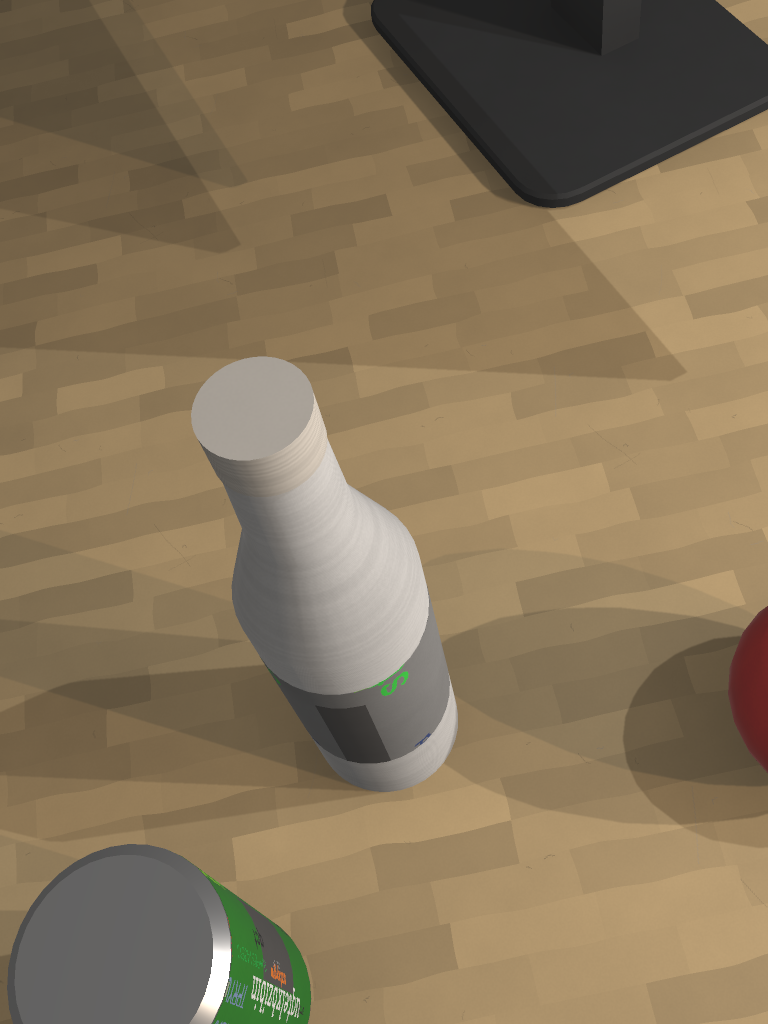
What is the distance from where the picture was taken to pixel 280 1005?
1.188ft

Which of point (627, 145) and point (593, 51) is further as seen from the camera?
point (593, 51)

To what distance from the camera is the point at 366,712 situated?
1.188 feet

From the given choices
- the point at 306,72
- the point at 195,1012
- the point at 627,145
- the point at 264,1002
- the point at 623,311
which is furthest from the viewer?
the point at 306,72

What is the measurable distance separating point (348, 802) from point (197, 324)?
271 millimetres

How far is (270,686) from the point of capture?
47.4 cm

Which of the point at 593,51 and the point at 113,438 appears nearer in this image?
the point at 113,438

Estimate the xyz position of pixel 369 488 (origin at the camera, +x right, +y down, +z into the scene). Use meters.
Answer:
(-0.007, -0.011, 0.517)

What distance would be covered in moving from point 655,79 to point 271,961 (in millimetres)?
500

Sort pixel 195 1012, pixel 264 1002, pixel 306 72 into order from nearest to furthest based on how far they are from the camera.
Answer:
pixel 195 1012 → pixel 264 1002 → pixel 306 72

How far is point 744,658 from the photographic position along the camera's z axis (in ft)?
1.298

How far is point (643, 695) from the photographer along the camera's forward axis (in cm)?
44.9

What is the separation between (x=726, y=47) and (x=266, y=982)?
54.1 centimetres

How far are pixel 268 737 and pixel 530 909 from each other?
0.128 meters

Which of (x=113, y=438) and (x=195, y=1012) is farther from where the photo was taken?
(x=113, y=438)

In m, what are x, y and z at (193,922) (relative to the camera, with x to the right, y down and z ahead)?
(-0.054, 0.117, 0.310)

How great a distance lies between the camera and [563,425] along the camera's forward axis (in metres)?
0.519

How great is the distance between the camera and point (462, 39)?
64.9 cm

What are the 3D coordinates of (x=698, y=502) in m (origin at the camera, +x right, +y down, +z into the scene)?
(0.141, -0.004, 0.489)

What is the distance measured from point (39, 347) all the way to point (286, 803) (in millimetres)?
291

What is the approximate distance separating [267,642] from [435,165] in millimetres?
377

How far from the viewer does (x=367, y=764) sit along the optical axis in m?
0.412

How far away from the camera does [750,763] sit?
430mm
